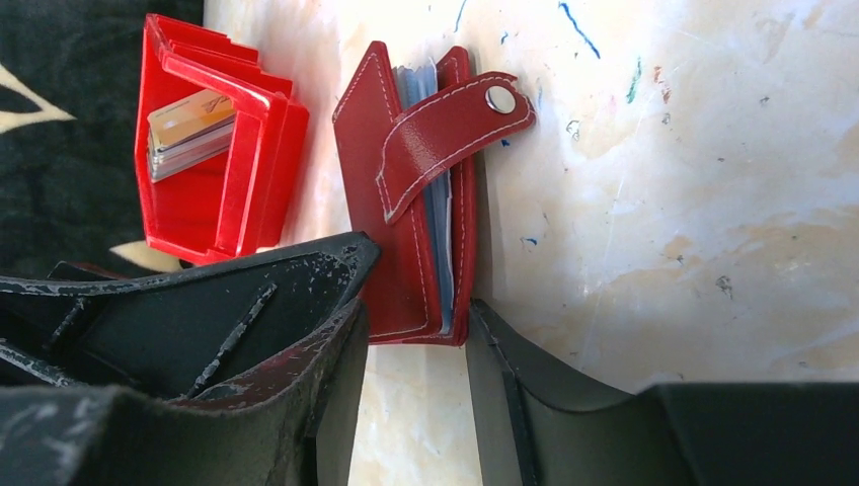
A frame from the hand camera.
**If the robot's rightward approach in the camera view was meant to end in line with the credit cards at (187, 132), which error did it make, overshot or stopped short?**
overshot

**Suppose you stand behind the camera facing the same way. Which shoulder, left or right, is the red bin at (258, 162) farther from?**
right

